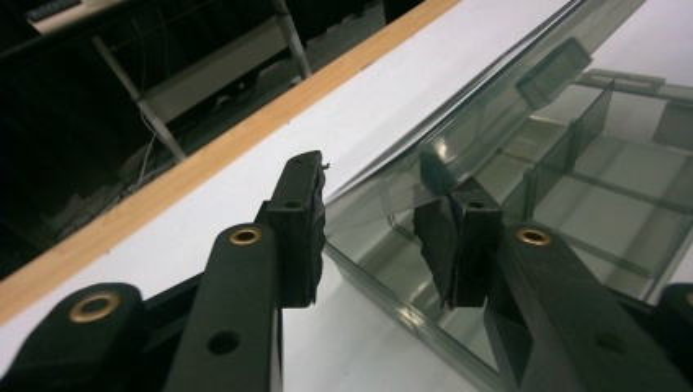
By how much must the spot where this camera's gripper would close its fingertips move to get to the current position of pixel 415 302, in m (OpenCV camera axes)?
(0.033, 0.062, 0.084)

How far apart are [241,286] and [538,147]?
24.7 centimetres

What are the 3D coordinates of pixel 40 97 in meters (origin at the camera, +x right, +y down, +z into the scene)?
(-1.264, -0.409, 1.451)

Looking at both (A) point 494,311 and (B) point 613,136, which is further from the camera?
(B) point 613,136

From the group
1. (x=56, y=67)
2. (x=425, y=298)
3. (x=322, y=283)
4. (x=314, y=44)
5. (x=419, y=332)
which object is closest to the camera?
(x=419, y=332)

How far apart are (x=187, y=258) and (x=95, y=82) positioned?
1.73m

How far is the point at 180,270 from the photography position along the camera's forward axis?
0.26 metres

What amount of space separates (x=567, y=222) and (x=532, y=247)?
0.16m

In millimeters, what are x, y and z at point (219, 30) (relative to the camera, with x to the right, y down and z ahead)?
(-586, -768, 1630)

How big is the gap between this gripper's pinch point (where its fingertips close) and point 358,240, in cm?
11.7

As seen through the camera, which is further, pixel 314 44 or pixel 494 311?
pixel 314 44

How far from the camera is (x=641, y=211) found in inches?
7.63

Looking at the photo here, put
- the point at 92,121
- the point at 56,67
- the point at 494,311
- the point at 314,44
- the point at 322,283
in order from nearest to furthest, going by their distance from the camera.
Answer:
the point at 494,311 → the point at 322,283 → the point at 56,67 → the point at 92,121 → the point at 314,44

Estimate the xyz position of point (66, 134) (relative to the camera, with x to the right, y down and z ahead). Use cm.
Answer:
(-123.7, -27.2, 155.0)

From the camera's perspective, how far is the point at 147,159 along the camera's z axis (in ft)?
5.69

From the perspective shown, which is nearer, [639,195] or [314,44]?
[639,195]

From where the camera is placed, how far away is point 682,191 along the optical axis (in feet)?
0.64

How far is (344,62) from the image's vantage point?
484 mm

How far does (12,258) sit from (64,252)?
40.14 inches

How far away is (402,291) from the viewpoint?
19.9 centimetres

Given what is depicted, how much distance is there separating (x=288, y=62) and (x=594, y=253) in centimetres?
223.8

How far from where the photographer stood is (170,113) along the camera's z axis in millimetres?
1501

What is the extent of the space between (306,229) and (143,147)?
2.04 meters

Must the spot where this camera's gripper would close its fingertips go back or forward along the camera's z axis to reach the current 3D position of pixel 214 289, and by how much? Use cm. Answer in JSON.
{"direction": "back", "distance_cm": 4.6}

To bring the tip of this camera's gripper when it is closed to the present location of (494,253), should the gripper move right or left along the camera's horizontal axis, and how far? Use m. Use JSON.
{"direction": "right", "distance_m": 0.030}

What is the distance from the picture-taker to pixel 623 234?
188mm

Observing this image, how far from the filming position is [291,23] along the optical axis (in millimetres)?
1652
